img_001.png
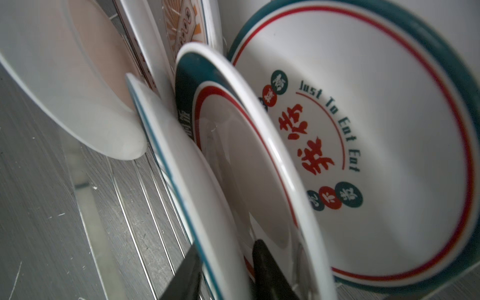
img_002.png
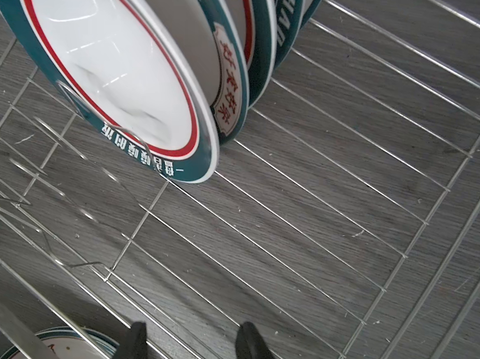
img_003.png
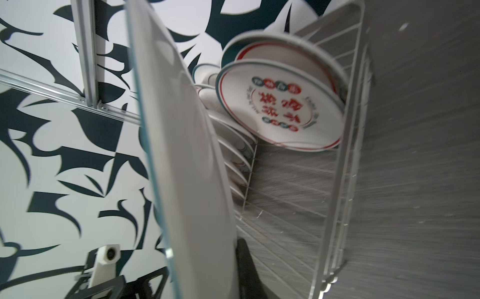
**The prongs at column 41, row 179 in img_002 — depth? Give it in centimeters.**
25.5 centimetres.

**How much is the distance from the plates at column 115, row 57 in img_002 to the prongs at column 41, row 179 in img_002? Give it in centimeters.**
17.6 centimetres.

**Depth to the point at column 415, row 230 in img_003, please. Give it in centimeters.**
18.0 centimetres.

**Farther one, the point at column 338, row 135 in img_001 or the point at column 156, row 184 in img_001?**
The point at column 156, row 184 in img_001.

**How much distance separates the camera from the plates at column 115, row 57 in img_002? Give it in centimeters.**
15.7 centimetres.

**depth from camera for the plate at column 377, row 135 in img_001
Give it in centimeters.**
8.6 centimetres.

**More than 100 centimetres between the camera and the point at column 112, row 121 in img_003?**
No.

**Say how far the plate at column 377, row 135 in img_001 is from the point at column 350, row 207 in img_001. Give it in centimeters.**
5.1 centimetres.

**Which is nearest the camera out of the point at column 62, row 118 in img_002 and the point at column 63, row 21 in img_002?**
The point at column 63, row 21 in img_002.

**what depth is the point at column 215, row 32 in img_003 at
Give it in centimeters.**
40.3 centimetres.

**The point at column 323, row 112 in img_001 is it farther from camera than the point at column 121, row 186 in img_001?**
No.

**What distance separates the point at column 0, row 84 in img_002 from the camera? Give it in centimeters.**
26.2 centimetres.

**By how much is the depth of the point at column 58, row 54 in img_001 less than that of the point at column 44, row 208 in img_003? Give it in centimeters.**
42.8 centimetres.

